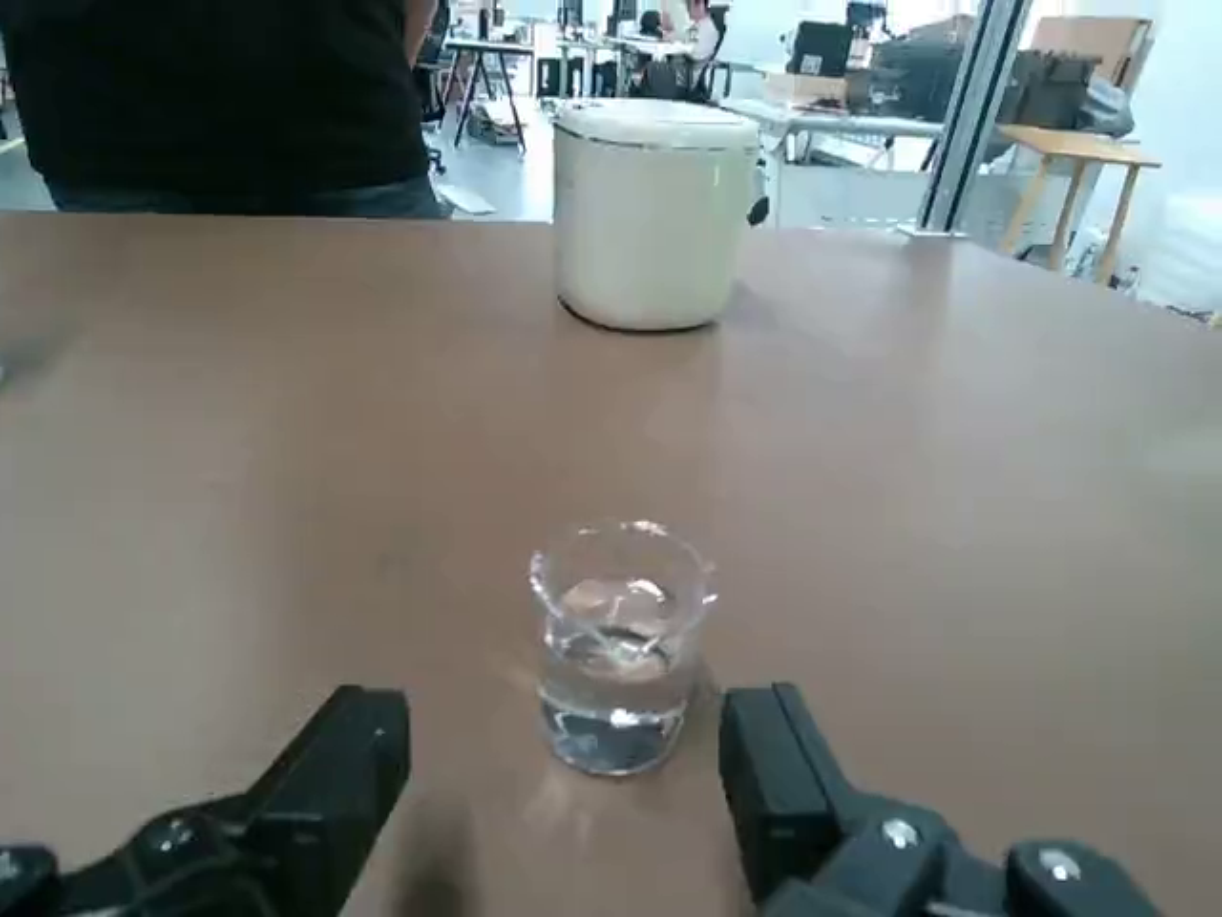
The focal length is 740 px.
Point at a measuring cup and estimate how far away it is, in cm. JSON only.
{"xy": [621, 679], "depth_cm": 19.6}
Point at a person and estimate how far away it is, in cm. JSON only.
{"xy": [209, 96], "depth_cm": 65.2}
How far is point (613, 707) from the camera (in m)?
0.201
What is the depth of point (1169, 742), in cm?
23.9
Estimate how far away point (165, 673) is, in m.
0.229
